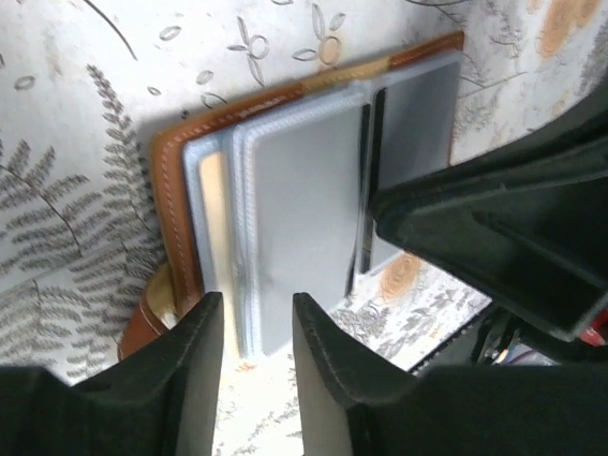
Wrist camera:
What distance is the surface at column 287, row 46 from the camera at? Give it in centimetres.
Approximately 14.4 cm.
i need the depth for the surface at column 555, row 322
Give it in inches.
Approximately 6.7 in.
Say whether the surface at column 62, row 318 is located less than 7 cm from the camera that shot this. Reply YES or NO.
NO.
